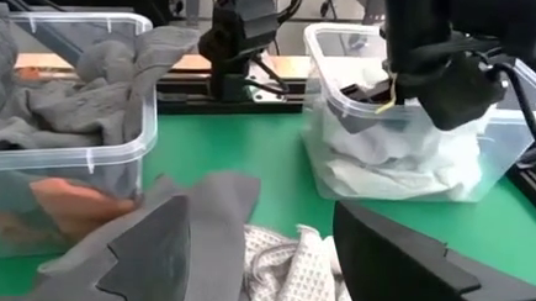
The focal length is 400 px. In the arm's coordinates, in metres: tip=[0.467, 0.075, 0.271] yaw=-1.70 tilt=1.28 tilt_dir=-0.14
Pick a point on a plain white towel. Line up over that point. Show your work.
Plain white towel: pixel (407, 162)
Spot straight below the gripper: below the picture
Offset right in the picture ≈ 0.201 m
Offset up in the picture ≈ 0.270 m
Picture right, in the arm's axes = (cos(yaw), sin(yaw)) = (cos(-1.70), sin(-1.70)) = (-0.129, -0.992)
Picture up, in the arm's axes = (-sin(yaw), cos(yaw)) = (0.992, -0.129)
Move = offset right · picture right + offset up · picture up = 0.201 · (-0.129, -0.992) + 0.270 · (0.992, -0.129) = (0.242, -0.234) m
Target = tip + move = (0.467, 0.075) + (0.242, -0.234) = (0.709, -0.159) m
Distance to move = √(0.242² + (-0.234)²) = 0.337 m
Lined up before moving (within 0.02 m)? 0.337 ≥ 0.02, so no
